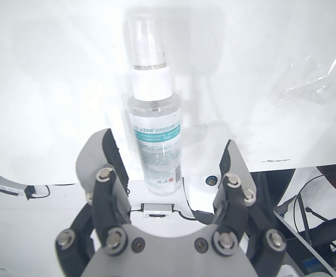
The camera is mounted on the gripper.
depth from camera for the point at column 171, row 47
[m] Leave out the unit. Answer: 0.107
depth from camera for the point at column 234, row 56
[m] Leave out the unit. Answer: 0.112
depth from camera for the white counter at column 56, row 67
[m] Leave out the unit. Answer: 0.110
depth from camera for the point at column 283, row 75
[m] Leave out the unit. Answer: 0.121
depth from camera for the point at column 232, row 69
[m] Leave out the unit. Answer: 0.118
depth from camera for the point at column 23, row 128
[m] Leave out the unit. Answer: 0.137
